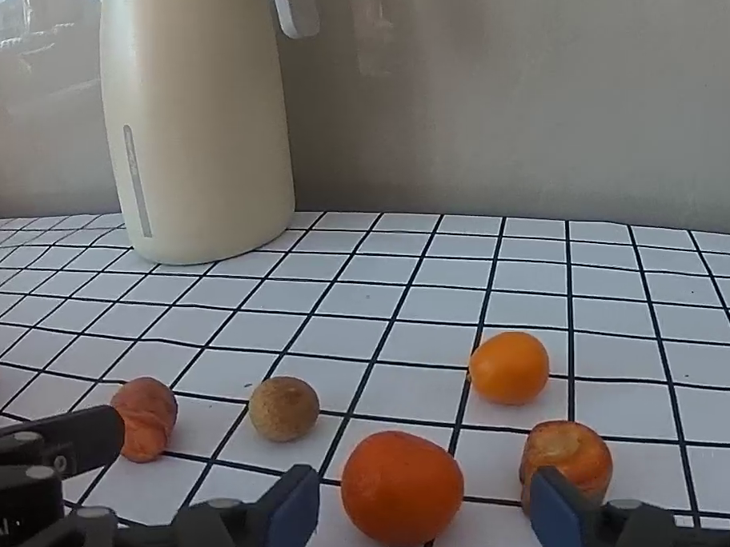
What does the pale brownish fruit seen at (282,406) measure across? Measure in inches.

I'd say 1.1 in.

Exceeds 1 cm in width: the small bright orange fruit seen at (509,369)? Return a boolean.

true

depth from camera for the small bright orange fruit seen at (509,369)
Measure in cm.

Maybe 24.3 cm.

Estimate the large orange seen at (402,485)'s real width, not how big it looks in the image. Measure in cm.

Around 3.8 cm, I'd say.

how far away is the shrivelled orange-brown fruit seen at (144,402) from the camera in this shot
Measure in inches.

I'd estimate 8.8 in.

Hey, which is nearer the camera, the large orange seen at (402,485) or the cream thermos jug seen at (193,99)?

Should be the large orange.

